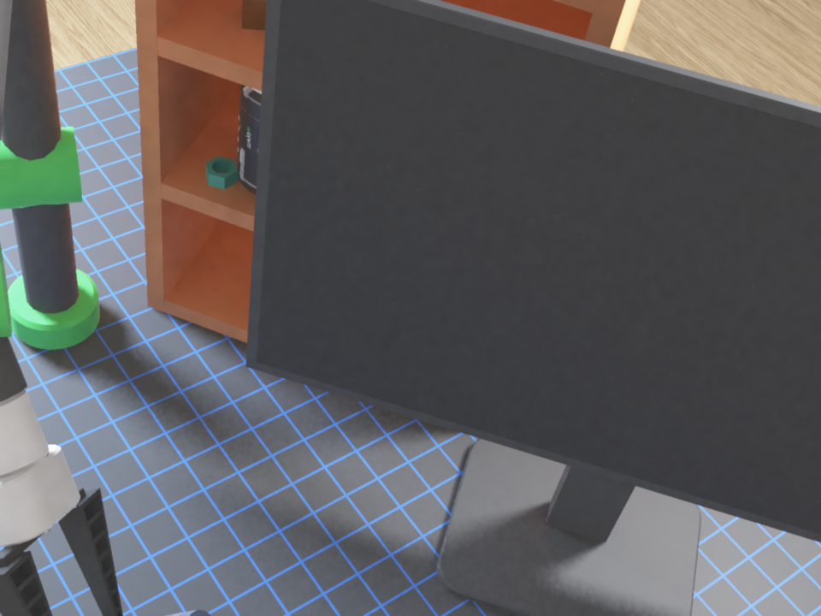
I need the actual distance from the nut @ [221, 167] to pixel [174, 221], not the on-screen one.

Looks like 8.3 centimeters.

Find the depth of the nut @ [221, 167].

Estimated at 101.1 centimeters.

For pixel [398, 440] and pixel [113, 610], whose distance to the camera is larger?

Farther: pixel [398, 440]

